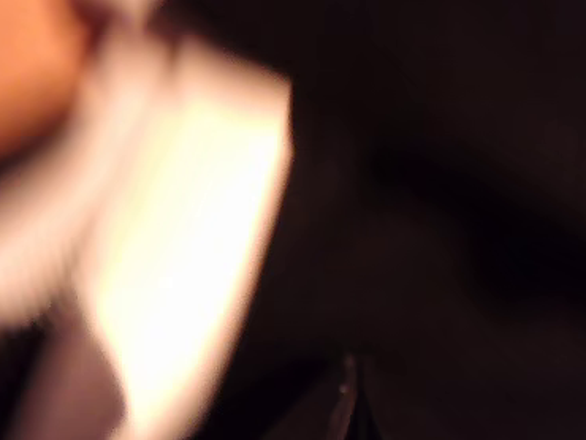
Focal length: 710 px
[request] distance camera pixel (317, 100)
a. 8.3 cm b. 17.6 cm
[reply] b
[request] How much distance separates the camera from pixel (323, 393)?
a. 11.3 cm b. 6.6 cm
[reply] a
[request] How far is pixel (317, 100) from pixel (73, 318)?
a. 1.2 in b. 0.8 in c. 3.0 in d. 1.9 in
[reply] c
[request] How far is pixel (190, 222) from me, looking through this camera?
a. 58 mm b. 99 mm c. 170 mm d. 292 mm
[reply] c
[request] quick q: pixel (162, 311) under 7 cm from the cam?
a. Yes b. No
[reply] b
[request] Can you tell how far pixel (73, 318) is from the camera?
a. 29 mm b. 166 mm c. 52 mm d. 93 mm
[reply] b
